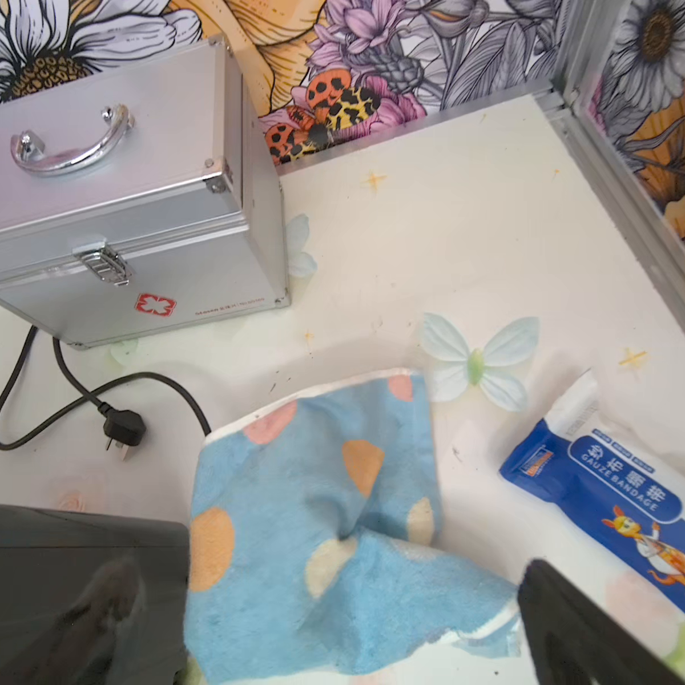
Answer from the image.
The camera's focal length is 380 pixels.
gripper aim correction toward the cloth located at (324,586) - left 0.6 cm, then down 13.4 cm
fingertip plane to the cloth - 9.0 cm
